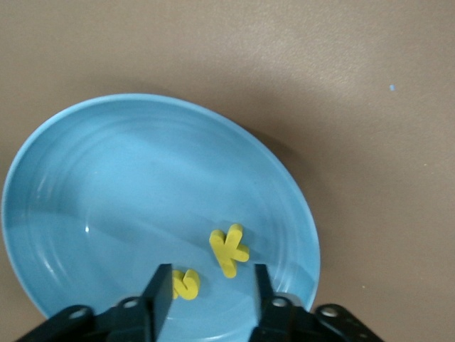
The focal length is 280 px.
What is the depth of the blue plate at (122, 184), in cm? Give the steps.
Actual size ≈ 18.5 cm
Edges: (5, 184), (318, 252)
Size in pixels = √((318 - 5)² + (252 - 184)²) = 320 px
Distance = focal length × actual size / size in pixels = 280 × 18.5 / 320 = 16.2 cm
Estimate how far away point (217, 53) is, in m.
0.149
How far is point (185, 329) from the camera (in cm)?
20.5
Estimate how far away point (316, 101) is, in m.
0.151
